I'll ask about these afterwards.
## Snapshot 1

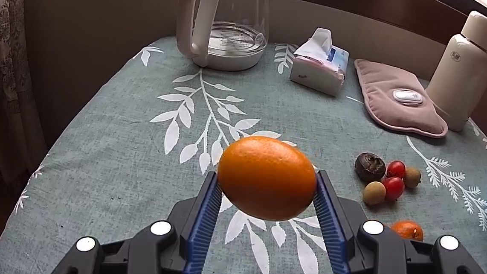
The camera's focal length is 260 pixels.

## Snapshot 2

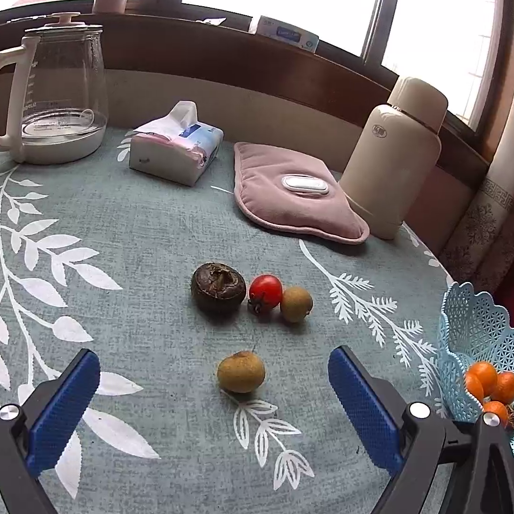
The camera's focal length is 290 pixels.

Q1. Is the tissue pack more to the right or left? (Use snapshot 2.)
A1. left

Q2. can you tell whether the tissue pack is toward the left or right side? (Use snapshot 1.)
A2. right

